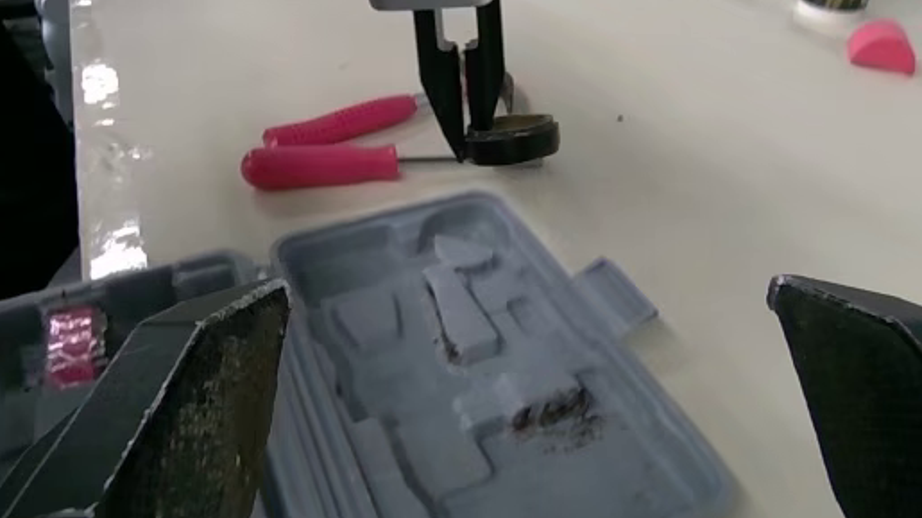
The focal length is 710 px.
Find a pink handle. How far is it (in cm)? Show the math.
Location: (362, 119)
Edges: (269, 145), (415, 104)
Size in the image = √((415 - 269)² + (145 - 104)²) = 152 px
Actual size ≈ 9.5 cm
Distance = focal length · actual size / size in the image = 710 · 9.5 / 152 = 44.4 cm
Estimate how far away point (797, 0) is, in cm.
60.7
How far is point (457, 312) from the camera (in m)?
0.300
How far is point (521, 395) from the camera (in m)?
0.264
